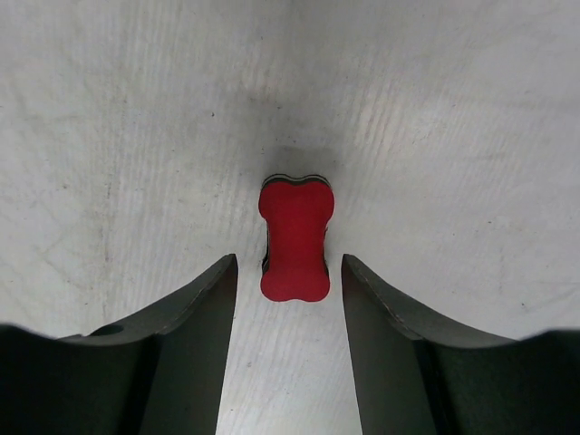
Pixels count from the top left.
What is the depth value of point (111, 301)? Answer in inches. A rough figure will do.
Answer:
9
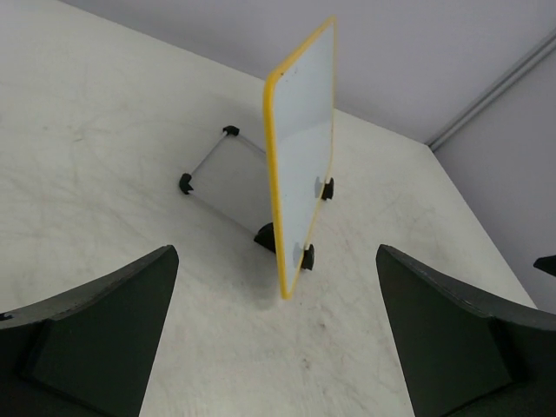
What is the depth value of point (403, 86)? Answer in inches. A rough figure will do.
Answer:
31
